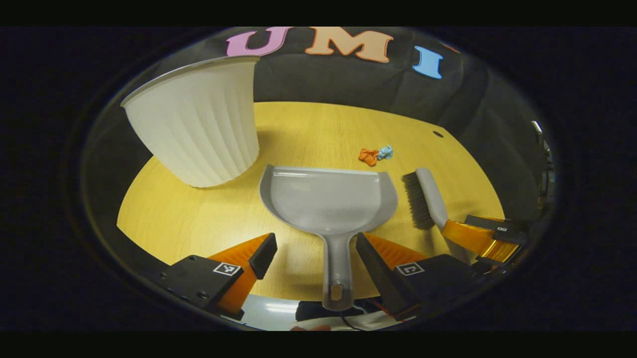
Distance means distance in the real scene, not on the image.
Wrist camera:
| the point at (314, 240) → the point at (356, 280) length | 8 centimetres. |
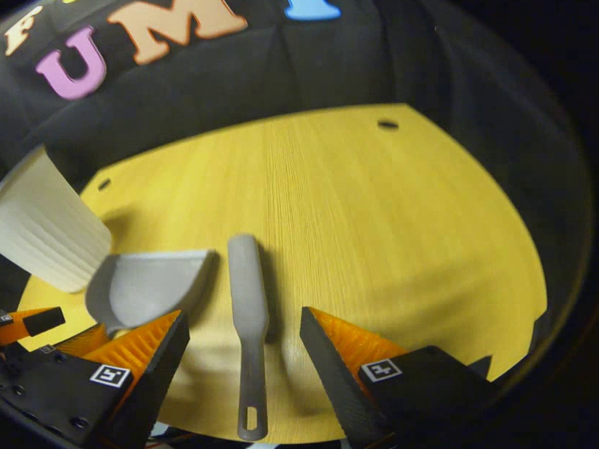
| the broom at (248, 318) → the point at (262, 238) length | 14 centimetres. |
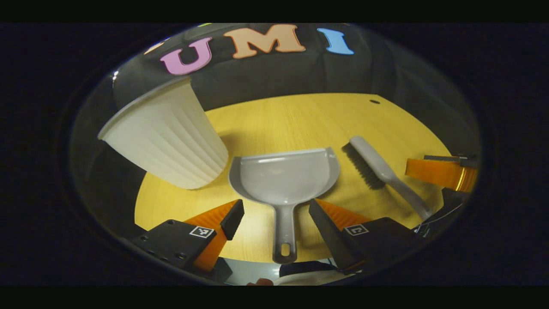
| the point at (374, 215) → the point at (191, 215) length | 29 centimetres. |
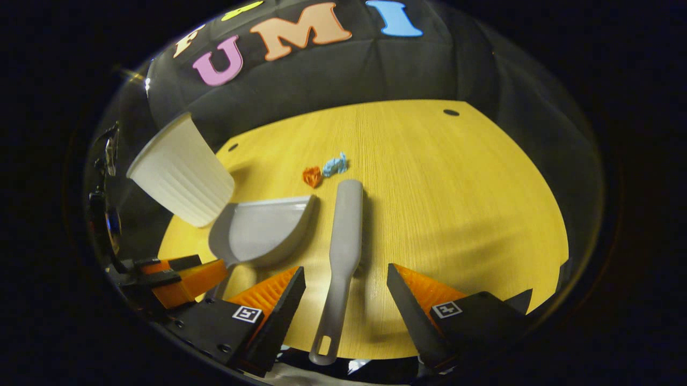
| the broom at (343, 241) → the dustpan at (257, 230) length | 16 centimetres. |
